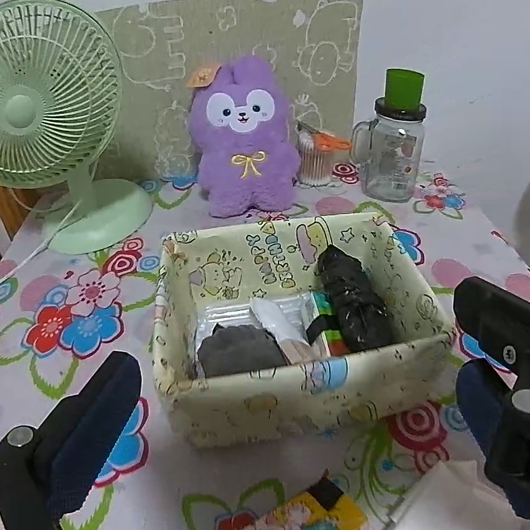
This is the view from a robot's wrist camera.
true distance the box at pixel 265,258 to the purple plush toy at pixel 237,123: 22.3 cm.
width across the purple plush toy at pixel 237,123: 12.5 cm.
